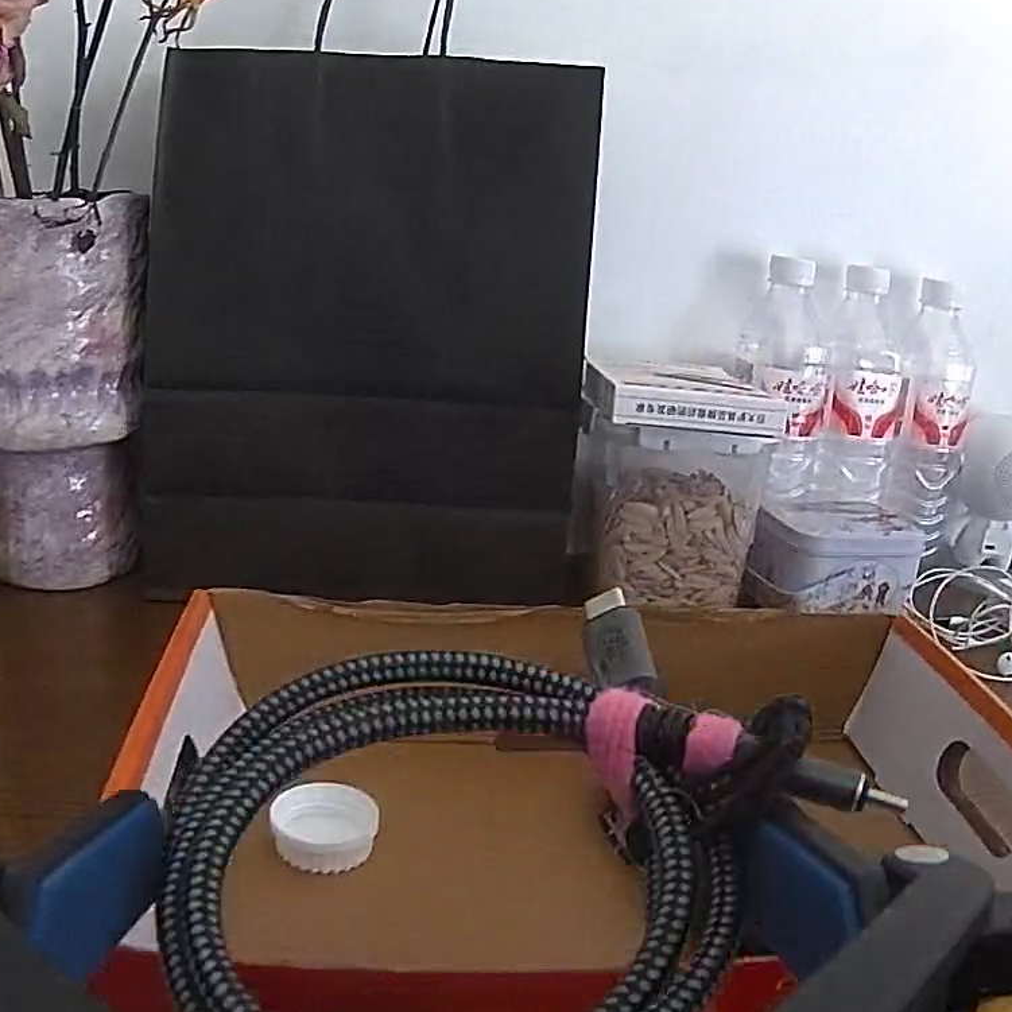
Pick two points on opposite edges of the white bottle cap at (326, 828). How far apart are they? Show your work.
Actual size ≈ 4.1 cm
Endpoints: (270, 828), (379, 828)
Apparent size = 379 − 270 = 109 px
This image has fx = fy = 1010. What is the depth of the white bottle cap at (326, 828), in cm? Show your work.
Depth = focal length × actual size / apparent size = 1010 × 4.1 / 109 = 38.0 cm
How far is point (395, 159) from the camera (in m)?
0.532
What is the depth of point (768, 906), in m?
0.125
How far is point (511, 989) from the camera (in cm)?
22.5
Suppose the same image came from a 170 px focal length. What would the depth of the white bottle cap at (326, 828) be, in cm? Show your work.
Depth = focal length × actual size / apparent size = 170 × 4.1 / 109 = 6.4 cm
